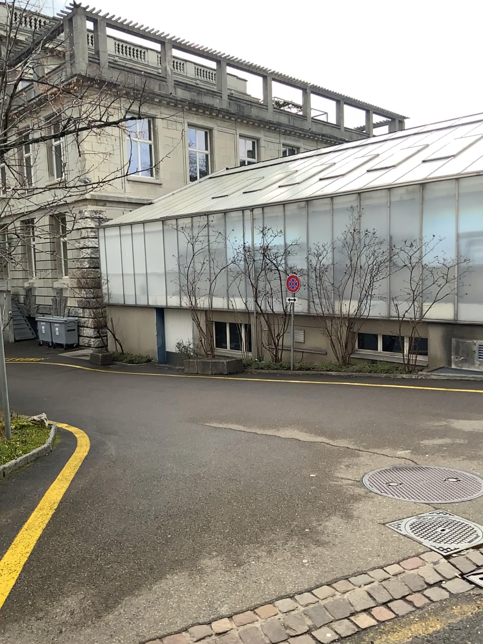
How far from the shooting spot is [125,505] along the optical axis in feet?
12.9

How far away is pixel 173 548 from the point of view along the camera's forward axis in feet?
10.5

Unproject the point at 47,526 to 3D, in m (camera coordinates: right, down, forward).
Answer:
(-1.30, 1.42, 3.61)

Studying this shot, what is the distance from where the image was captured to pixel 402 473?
446cm

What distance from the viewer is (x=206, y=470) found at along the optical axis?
187 inches

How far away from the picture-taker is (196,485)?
435 cm

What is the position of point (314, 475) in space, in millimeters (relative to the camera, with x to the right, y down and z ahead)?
(620, 1345, 4484)

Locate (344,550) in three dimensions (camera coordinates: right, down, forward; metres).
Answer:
(0.61, 1.38, 3.12)

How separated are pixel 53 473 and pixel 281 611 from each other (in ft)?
9.42

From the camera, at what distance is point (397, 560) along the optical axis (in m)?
3.00

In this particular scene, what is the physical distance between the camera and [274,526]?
350 cm

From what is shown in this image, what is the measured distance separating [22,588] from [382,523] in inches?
85.6

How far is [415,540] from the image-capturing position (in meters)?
3.19

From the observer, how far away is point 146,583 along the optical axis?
281 centimetres
